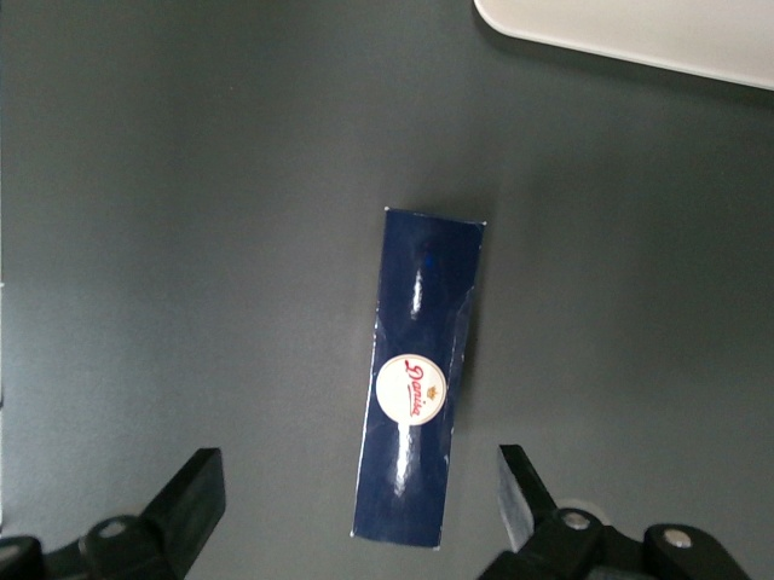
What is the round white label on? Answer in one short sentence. The round white label is on the dark blue box.
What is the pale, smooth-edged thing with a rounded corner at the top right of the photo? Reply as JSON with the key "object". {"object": "cream tray or similar flat item, only partly in view"}
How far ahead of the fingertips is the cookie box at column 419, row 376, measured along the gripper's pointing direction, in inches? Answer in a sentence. Projected onto the approach axis, the distance from the fingertips to the cookie box at column 419, row 376 comes to 1.3 inches.
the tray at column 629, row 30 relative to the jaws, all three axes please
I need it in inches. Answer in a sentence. The displacement from the fingertips to the tray at column 629, row 30 in the end-effector frame is 6.1 inches right, 7.4 inches up and 5.6 inches forward.
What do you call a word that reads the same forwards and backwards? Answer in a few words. A palindrome
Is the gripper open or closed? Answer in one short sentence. The gripper is open.
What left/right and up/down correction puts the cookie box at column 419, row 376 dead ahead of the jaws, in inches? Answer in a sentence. For a straight-on approach to the cookie box at column 419, row 376, shift the end effector 1.0 inches right and 0.5 inches up.
